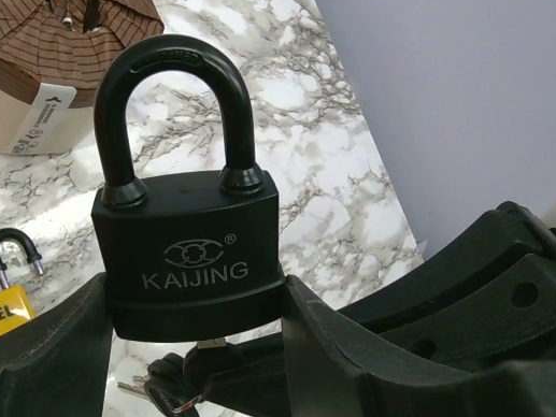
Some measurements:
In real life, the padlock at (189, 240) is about 0.086 m long.
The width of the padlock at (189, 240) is 0.051 m.
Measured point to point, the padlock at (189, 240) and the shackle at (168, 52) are 0.049 m apart.
